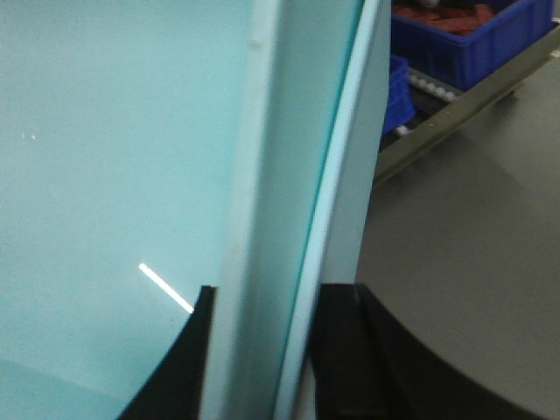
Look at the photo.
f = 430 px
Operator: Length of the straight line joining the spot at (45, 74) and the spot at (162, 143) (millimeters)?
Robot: Roughly 70 mm in a straight line.
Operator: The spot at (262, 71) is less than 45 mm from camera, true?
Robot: no
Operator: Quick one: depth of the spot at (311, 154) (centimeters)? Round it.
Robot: It's 11 cm away.
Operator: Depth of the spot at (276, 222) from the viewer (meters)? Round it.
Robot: About 0.09 m.
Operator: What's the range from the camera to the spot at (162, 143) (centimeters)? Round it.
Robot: Around 20 cm.
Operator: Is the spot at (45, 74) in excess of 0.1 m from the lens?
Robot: yes
